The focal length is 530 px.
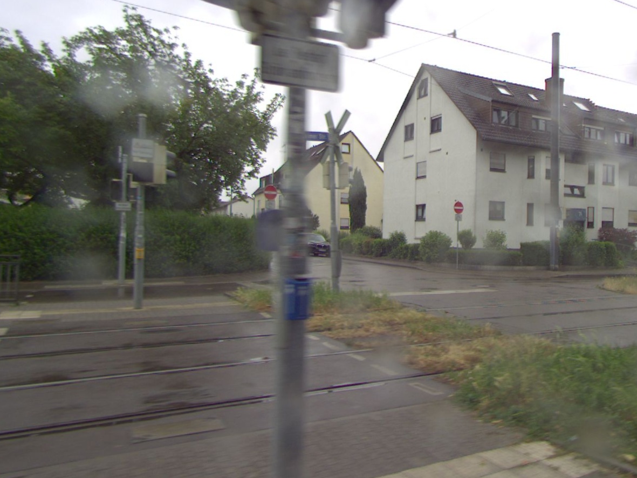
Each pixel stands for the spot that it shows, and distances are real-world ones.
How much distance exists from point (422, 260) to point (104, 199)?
1570 centimetres

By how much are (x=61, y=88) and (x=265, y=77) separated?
18.0m

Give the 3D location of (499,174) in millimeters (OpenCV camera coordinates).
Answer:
(10712, -3681, 30286)

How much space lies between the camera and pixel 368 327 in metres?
8.68

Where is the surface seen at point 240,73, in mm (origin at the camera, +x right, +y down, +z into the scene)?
(-351, -742, 2540)

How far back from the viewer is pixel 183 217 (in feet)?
61.2

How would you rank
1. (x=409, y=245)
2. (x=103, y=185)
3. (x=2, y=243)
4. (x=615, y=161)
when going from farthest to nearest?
1. (x=615, y=161)
2. (x=409, y=245)
3. (x=103, y=185)
4. (x=2, y=243)

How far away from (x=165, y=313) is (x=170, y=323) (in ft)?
2.46

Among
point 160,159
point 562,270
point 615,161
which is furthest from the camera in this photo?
point 615,161

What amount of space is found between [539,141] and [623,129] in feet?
33.2

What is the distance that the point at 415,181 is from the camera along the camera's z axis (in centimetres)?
3538

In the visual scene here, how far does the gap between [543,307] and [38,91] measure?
1554cm

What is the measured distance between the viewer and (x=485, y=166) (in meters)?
29.9

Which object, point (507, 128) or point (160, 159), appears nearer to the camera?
point (160, 159)

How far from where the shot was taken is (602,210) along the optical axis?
3278 cm

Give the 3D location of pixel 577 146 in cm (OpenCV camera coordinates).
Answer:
(1625, -556, 3135)

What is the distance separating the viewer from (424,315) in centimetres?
963

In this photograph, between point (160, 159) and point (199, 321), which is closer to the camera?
point (199, 321)

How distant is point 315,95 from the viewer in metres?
2.61

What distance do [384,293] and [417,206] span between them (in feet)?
80.8

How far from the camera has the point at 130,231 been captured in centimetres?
1749

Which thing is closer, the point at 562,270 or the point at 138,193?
the point at 138,193

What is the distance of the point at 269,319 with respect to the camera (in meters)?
10.2
